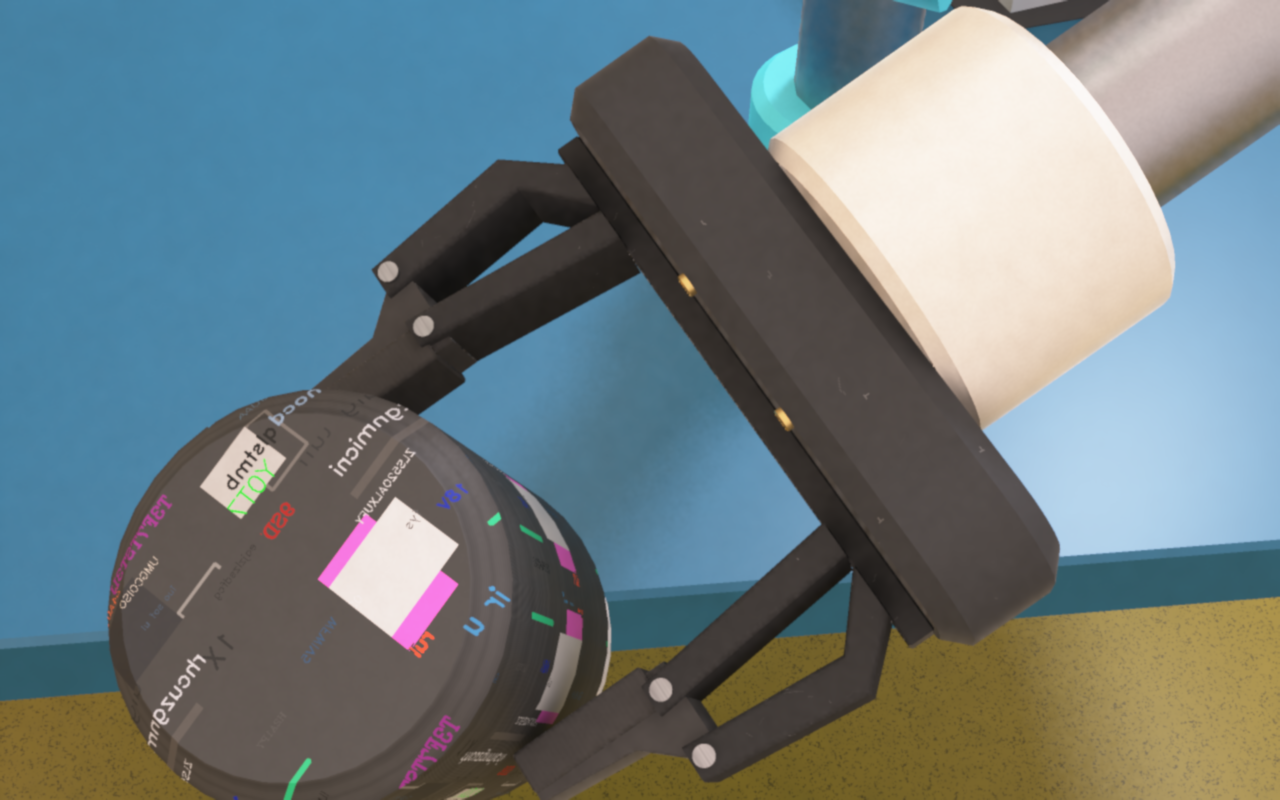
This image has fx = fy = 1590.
Find the real distance, not the image one, between the jar located at (349,609) and point (567,567). I need it in cm.
Answer:
6.2 cm
How far does point (1219,712) lie from the point of view of this shot, in cm?
Answer:
129.7 cm
Could you check if point (150,761) is closer to the camera than 300 cm? Return a boolean.
Answer:
true
